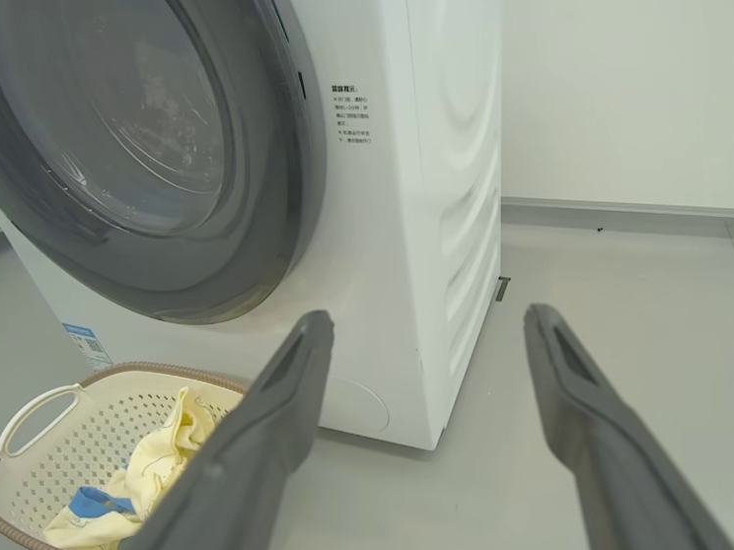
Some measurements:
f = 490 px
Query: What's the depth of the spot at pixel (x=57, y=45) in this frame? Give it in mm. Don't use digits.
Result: Five hundred forty-nine millimetres
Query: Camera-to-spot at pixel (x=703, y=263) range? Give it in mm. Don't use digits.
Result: Eight hundred ninety-one millimetres
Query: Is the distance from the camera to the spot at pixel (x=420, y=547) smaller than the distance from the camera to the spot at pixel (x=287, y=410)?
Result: Nope
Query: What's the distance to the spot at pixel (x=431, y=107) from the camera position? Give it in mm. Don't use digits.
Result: Four hundred fifty-two millimetres
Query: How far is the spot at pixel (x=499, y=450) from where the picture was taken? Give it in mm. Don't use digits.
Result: Six hundred thirty-four millimetres
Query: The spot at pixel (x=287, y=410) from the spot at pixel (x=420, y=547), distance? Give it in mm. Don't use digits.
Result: Five hundred forty-six millimetres
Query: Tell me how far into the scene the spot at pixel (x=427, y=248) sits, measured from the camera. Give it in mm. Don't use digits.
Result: Four hundred ninety-three millimetres
